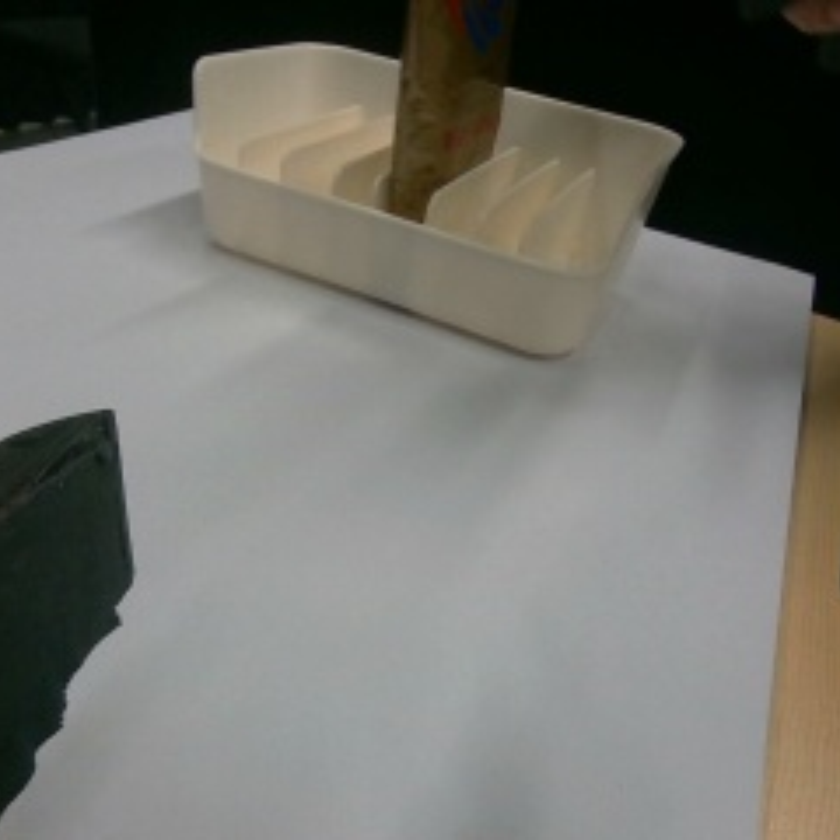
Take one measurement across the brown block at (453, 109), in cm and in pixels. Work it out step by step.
Physical size ~ 5.1 cm
Opposite edges: (397, 102), (498, 116)
Apparent size = sqrt((498 - 397)**2 + (116 - 102)**2) = 102 px
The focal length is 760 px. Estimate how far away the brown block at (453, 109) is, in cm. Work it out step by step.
Depth = focal length * physical size / apparent size = 760 * 5.1 / 102 = 38.0 cm
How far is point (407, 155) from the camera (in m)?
0.376
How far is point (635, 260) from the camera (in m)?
0.506
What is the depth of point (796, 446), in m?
0.342
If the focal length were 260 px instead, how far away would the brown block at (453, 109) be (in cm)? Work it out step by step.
Depth = focal length * physical size / apparent size = 260 * 5.1 / 102 = 13.0 cm
